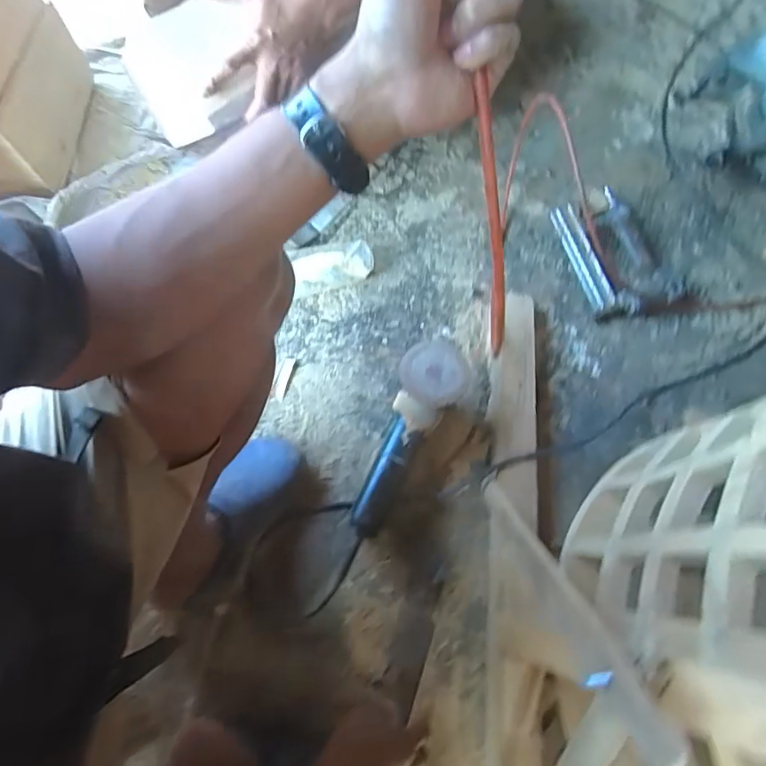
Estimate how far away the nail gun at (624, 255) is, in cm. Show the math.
Edges: (589, 191), (644, 304)
Actual span ≈ 21.9 cm
Apparent span = √((644 − 589)² + (304 − 191)²) = 126 px
Focal length ≈ 490 px
Distance = focal length × actual span / apparent span = 490 × 21.9 / 126 = 85.2 cm
